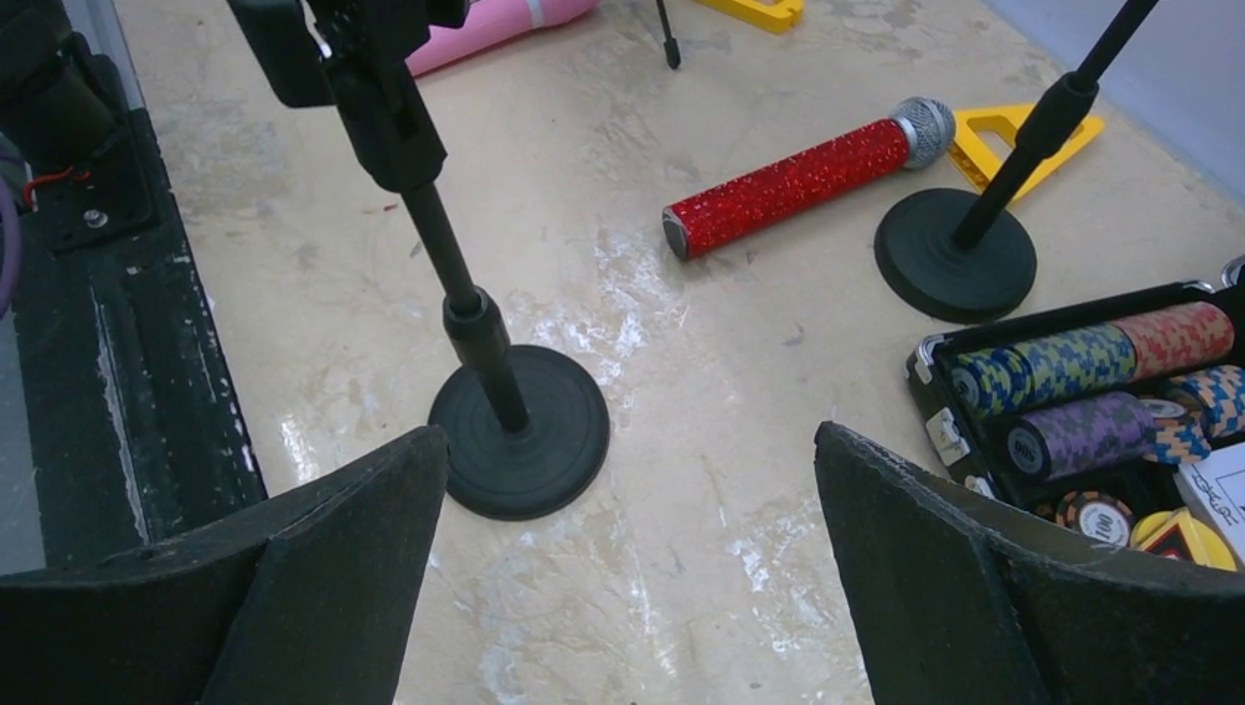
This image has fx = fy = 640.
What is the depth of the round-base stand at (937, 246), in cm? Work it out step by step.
Physical size ≈ 10.7 cm
Edge pixels: (884, 217), (1025, 295)
Size in pixels = √((1025 - 884)² + (295 - 217)²) = 161 px
Distance from the camera = focal length · physical size / size in pixels = 640 · 10.7 / 161 = 42.5 cm
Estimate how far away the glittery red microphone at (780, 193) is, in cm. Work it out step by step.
Physical size ≈ 22.7 cm
Edge pixels: (670, 243), (953, 116)
Size in pixels = √((953 - 670)² + (243 - 116)²) = 310 px
Distance from the camera = focal length · physical size / size in pixels = 640 · 22.7 / 310 = 46.9 cm
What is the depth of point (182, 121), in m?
0.509
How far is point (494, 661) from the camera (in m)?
0.334
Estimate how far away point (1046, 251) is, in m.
0.460
